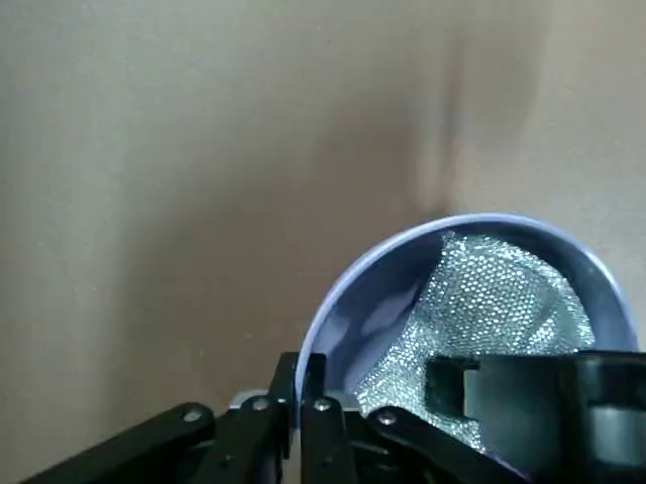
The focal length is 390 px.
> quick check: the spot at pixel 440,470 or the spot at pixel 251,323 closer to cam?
spot at pixel 440,470
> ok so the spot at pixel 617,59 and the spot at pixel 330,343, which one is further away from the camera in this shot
spot at pixel 617,59
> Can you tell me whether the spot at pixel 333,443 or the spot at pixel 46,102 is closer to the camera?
spot at pixel 333,443
